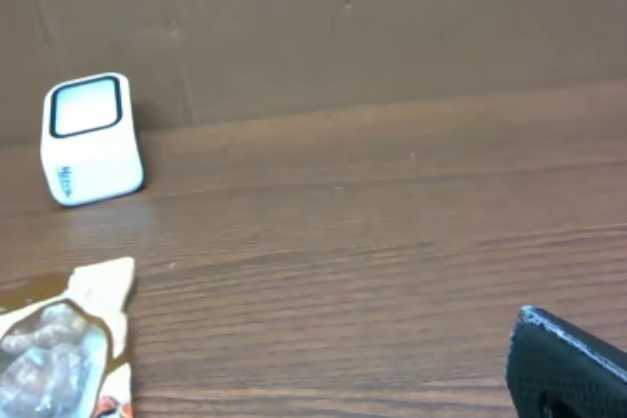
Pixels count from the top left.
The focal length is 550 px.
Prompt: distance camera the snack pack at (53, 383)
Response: 30.7 cm

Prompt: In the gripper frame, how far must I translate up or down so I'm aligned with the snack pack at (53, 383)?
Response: down 18.3 cm

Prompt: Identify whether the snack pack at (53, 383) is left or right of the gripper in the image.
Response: left

